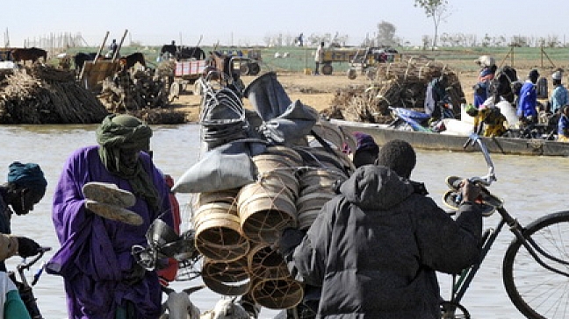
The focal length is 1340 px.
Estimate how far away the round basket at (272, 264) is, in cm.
705.9
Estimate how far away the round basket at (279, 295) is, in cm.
718.4
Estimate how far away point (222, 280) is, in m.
7.13
